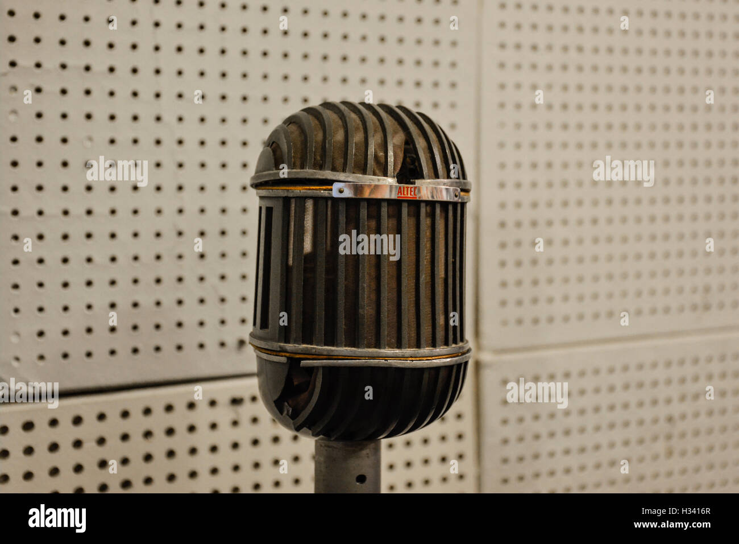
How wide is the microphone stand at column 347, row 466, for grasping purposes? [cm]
3.7 cm

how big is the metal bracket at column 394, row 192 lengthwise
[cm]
6.8 cm

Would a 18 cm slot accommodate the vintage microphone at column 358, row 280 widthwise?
yes

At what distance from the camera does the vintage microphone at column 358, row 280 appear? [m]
0.429 m

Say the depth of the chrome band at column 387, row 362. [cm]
42.9 cm

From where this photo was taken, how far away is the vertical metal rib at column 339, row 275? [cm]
42.9 cm

